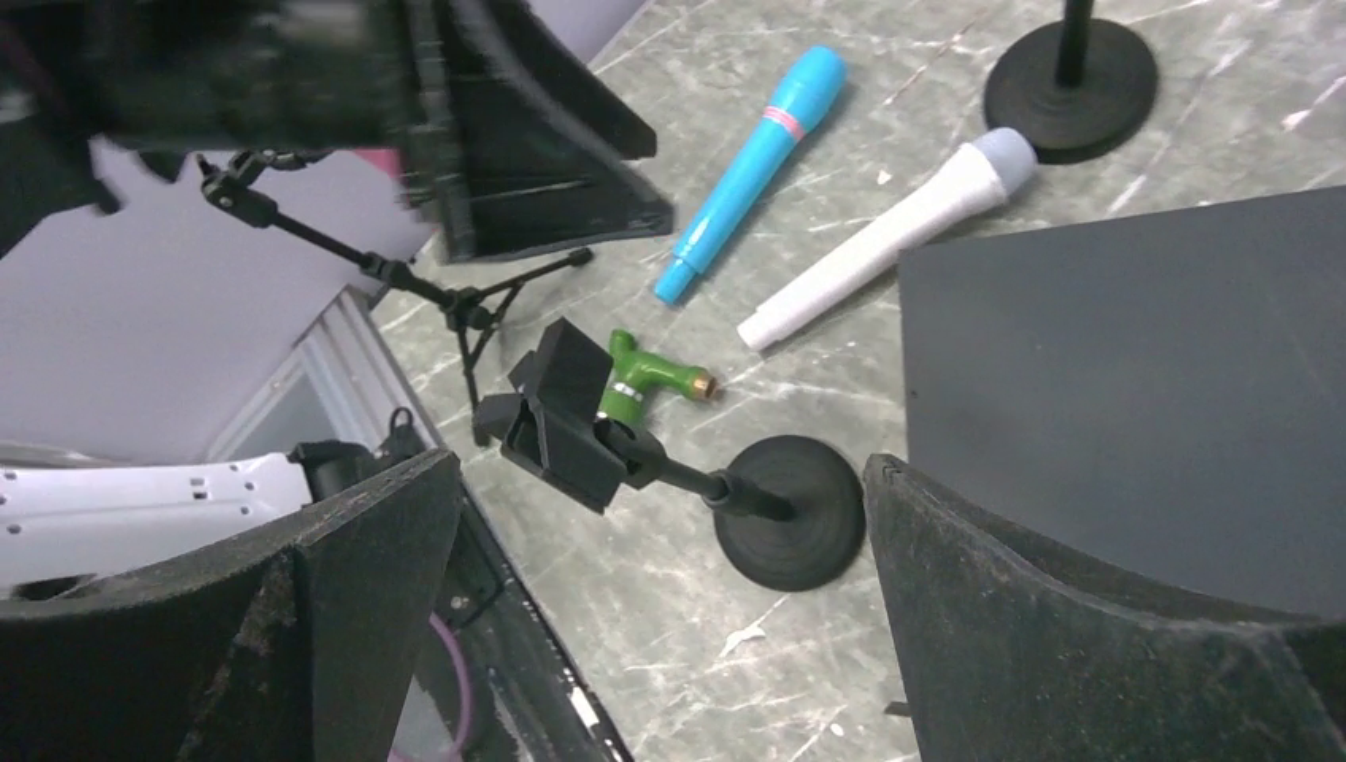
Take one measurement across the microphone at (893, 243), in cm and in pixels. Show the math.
Real size ≈ 23.1 cm
Edge pixels: (758, 351), (1025, 140)
Size in pixels = √((1025 - 758)² + (351 - 140)²) = 340 px
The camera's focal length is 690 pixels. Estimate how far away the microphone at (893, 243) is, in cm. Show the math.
Distance = focal length · real size / size in pixels = 690 · 23.1 / 340 = 46.9 cm
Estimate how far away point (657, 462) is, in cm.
27.8
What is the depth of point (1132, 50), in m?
0.468
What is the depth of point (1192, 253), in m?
0.386
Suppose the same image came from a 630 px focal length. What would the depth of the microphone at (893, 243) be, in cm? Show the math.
Distance = focal length · real size / size in pixels = 630 · 23.1 / 340 = 42.8 cm
